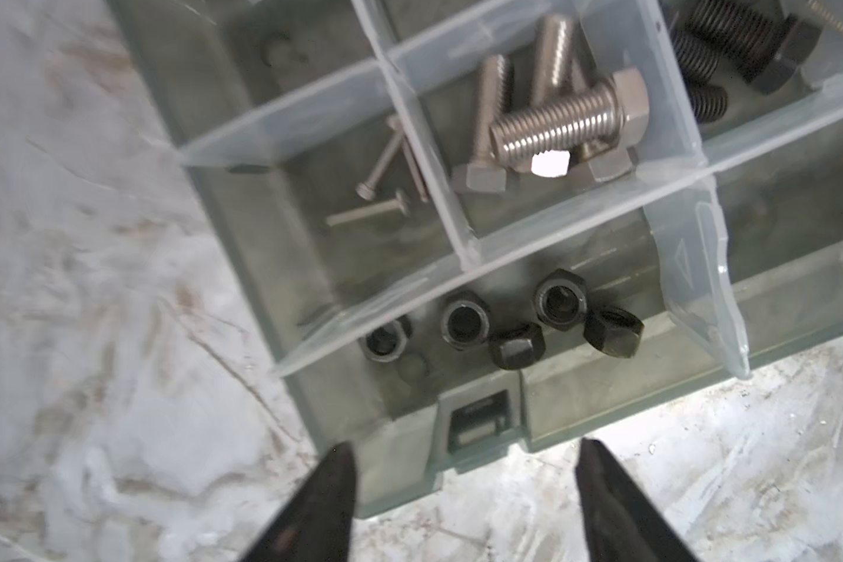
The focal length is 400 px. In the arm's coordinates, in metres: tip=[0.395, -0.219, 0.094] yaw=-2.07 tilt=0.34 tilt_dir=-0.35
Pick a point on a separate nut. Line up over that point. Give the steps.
Separate nut: pixel (514, 347)
Going straight down, the gripper lands at: (475, 344)
Error right in the image ≈ 0.017 m
Error up in the image ≈ 0.001 m
Image right, in the arm's axes = (cos(yaw), sin(yaw)) = (cos(-2.07), sin(-2.07)) = (-0.479, -0.878)
Image up, in the arm's axes = (-sin(yaw), cos(yaw)) = (0.878, -0.479)
Move = error right × image right + error up × image up = 0.017 × (-0.479, -0.878) + 0.001 × (0.878, -0.479) = (-0.007, -0.015) m
Goal = tip + move = (0.395, -0.219) + (-0.007, -0.015) = (0.388, -0.234) m
Distance to move = √((-0.007)² + (-0.015)²) = 0.017 m
Lined up before moving (within 0.02 m)? 0.017 < 0.02, so yes
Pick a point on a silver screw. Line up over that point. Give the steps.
Silver screw: pixel (397, 205)
Going straight down, the gripper lands at: (475, 344)
Error right in the image ≈ -0.033 m
Error up in the image ≈ 0.055 m
Image right, in the arm's axes = (cos(yaw), sin(yaw)) = (cos(-2.07), sin(-2.07)) = (-0.479, -0.878)
Image up, in the arm's axes = (-sin(yaw), cos(yaw)) = (0.878, -0.479)
Move = error right × image right + error up × image up = -0.033 × (-0.479, -0.878) + 0.055 × (0.878, -0.479) = (0.064, 0.003) m
Goal = tip + move = (0.395, -0.219) + (0.064, 0.003) = (0.459, -0.216) m
Distance to move = √(0.064² + 0.003²) = 0.064 m
Lined up before moving (within 0.02 m)? 0.064 ≥ 0.02, so no
